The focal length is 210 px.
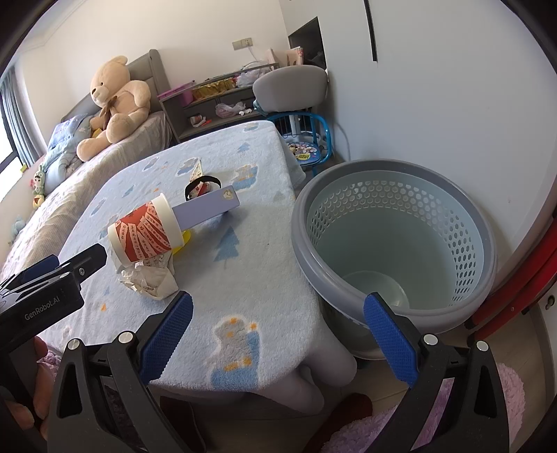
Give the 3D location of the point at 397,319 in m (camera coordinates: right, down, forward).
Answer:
(0.053, 0.038, 0.080)

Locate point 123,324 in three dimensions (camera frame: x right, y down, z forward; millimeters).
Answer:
(-205, 119, 207)

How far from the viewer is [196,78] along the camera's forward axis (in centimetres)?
146.4

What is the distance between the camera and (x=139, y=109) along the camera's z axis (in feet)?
3.770

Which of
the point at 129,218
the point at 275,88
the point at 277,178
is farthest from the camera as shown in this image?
the point at 275,88

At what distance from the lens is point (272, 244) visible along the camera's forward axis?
0.255m

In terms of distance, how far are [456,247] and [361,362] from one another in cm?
41.3

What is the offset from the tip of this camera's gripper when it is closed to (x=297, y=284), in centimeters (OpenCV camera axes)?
(1.8, 1.5, 8.2)

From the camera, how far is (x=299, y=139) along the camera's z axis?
110.1 centimetres

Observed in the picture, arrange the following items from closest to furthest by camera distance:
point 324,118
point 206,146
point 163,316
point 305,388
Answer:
point 163,316, point 305,388, point 206,146, point 324,118

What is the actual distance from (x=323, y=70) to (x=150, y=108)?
143.4 cm

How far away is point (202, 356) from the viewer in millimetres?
173

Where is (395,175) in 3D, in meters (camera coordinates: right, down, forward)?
(0.189, -0.094, 0.300)

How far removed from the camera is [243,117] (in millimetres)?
1210

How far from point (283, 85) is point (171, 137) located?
1109mm

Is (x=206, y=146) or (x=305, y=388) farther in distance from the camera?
(x=206, y=146)

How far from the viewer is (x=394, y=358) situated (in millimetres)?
70

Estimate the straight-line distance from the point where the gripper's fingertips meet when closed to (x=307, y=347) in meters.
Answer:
0.077

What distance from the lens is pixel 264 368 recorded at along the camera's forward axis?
0.520 feet

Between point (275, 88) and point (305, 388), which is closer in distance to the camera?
point (305, 388)

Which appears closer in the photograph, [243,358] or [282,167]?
[243,358]

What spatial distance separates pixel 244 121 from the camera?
1283 millimetres

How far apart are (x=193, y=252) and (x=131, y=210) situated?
0.265 meters

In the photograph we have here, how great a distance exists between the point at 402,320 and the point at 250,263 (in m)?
0.185

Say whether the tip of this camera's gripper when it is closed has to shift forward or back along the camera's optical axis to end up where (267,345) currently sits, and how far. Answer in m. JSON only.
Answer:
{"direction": "forward", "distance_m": 0.044}

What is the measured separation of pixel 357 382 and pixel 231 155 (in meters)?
0.664

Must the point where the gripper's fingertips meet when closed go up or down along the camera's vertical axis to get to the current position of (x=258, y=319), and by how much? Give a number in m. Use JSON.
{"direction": "down", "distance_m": 0.046}
